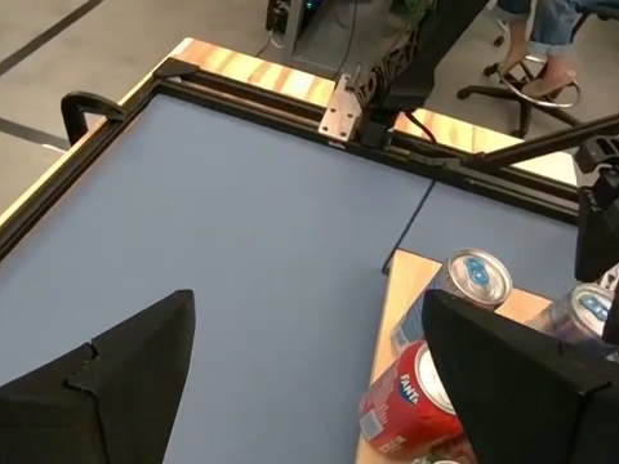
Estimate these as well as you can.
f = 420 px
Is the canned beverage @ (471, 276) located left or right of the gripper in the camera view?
right

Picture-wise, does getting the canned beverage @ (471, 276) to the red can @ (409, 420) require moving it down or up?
down

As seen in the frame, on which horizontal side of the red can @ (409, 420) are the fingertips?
left

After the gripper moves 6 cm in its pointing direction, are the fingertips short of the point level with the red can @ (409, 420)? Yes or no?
Yes.

